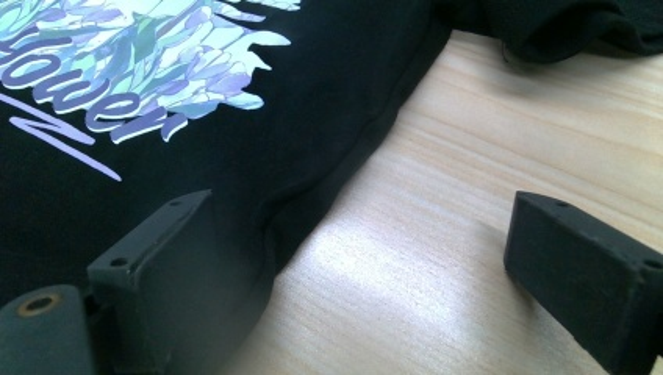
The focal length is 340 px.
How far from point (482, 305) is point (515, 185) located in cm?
4.2

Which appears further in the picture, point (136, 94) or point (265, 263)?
point (136, 94)

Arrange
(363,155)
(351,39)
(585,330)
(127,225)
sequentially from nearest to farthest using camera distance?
(585,330)
(127,225)
(363,155)
(351,39)

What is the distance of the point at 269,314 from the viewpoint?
9.5cm

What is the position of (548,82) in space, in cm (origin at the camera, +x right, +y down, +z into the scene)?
(8.4, -4.1, 12.9)

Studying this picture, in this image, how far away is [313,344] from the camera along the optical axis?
9.1cm

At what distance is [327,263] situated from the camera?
0.101 metres

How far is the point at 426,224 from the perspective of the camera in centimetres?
10.5

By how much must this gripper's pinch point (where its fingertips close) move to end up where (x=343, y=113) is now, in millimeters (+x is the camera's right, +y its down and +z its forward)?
(-4, -35, 7)

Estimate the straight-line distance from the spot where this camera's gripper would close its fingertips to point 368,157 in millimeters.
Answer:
20

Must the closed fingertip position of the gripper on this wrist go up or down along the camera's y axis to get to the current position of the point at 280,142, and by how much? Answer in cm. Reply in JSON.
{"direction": "up", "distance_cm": 2.4}

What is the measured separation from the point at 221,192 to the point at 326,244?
0.118 feet

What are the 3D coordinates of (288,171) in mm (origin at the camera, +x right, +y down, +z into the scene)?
(-13, -6, 110)

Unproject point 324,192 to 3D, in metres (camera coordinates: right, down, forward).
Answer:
(-0.002, 0.001, 0.109)

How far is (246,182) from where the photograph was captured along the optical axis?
108 millimetres

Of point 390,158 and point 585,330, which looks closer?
point 585,330

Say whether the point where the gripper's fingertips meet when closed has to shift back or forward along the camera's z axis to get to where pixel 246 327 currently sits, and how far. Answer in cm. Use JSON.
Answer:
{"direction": "back", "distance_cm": 3.1}

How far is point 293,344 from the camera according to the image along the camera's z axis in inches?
3.59

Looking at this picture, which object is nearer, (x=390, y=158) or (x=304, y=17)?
(x=390, y=158)

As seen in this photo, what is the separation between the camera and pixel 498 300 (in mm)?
95

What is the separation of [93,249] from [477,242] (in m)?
0.109

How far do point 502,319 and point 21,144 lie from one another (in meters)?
0.165

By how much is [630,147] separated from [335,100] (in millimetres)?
103

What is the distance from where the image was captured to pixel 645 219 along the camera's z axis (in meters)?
0.104

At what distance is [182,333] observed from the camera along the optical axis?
0.068 meters

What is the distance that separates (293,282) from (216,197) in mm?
34

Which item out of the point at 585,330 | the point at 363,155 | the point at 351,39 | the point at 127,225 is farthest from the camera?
the point at 351,39
